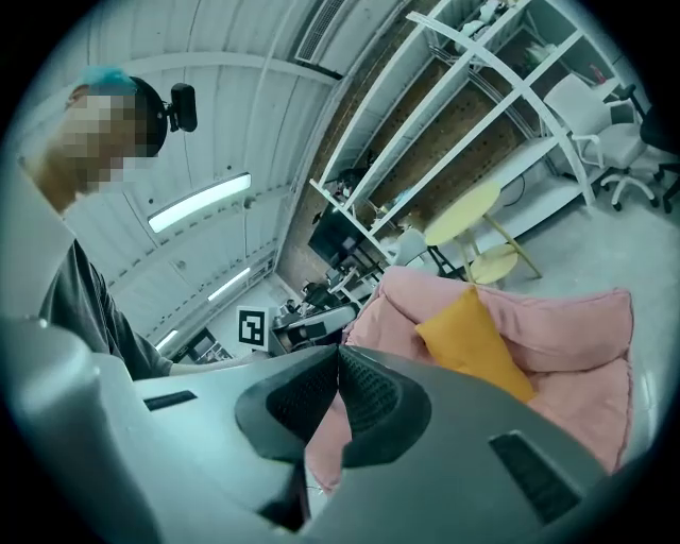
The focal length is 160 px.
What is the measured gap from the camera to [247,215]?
2808 millimetres

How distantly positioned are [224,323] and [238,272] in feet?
7.05

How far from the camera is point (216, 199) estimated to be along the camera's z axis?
1.49 meters

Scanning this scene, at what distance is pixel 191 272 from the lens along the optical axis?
2.52 meters

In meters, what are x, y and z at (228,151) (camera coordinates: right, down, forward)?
(-1.351, -1.439, 1.458)

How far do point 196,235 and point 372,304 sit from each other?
8.563 feet

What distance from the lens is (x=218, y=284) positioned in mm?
3536

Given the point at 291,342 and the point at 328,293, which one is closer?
the point at 291,342

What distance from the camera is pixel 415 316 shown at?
0.45m

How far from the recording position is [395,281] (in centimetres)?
52.5

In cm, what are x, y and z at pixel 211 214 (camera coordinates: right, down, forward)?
(-199.1, -86.1, 203.6)

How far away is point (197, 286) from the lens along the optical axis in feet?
9.76

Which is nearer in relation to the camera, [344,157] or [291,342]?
[291,342]

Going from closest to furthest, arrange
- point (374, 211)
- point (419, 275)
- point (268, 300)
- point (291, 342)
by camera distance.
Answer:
point (291, 342), point (419, 275), point (374, 211), point (268, 300)

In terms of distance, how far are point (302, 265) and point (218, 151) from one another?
352.7 cm

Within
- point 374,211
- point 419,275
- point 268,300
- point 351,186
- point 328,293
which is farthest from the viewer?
point 268,300

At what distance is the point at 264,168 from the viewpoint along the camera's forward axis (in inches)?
86.44

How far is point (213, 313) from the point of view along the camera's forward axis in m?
4.23

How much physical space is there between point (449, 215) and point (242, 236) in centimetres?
374.2

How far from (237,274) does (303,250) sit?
70.00 inches

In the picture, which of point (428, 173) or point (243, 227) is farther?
point (243, 227)

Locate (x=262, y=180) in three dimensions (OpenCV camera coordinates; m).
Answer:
(-1.325, -1.540, 2.402)

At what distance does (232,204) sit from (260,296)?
3741 millimetres
